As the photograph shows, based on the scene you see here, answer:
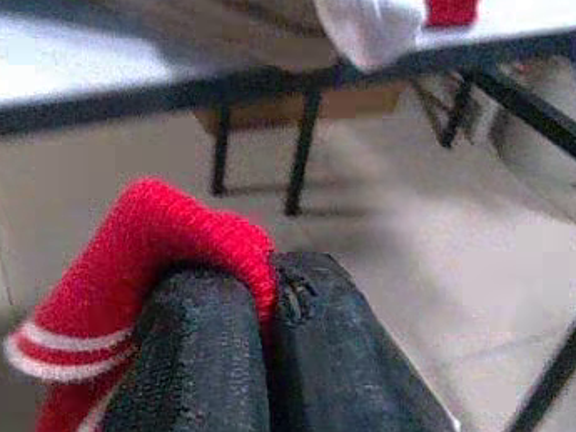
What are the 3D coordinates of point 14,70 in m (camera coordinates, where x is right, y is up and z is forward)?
(-0.110, 0.058, 0.261)

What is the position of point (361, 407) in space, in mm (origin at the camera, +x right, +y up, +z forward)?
(7, -18, 64)

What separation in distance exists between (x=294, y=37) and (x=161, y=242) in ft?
0.70

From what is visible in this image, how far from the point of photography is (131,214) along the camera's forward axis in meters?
0.09

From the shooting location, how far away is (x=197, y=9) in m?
0.28

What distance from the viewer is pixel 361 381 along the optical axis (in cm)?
6.7

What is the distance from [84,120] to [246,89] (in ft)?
0.24

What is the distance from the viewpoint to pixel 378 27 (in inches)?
9.13

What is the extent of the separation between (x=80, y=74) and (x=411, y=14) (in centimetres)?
12.9

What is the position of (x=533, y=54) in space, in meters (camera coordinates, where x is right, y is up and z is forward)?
(0.124, 0.083, 0.366)

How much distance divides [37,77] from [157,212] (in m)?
0.20

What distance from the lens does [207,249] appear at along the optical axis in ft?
0.27

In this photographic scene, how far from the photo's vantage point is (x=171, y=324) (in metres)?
0.07

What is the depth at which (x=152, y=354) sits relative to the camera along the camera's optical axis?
6.8 centimetres

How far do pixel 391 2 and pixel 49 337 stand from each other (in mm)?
175

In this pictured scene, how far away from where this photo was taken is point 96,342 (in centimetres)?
9.0

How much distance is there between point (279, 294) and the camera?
0.280 feet
